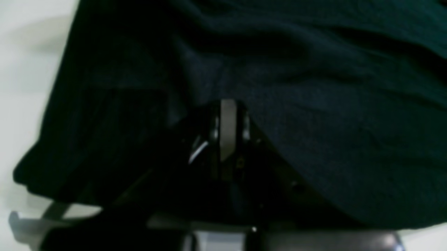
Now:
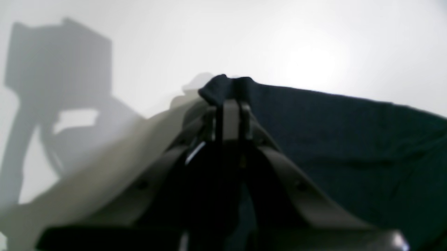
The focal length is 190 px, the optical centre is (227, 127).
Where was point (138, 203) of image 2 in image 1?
on the gripper
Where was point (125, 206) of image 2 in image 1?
on the gripper
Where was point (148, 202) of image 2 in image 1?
on the gripper
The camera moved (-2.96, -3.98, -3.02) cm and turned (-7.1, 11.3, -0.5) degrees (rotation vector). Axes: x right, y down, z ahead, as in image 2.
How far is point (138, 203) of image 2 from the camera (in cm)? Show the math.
Match in image 1: it moves with the camera, so can't triangulate
Depth by eye ≈ 5.6 cm
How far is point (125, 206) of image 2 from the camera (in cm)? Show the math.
Match in image 1: it moves with the camera, so can't triangulate
Depth by eye ≈ 5.5 cm
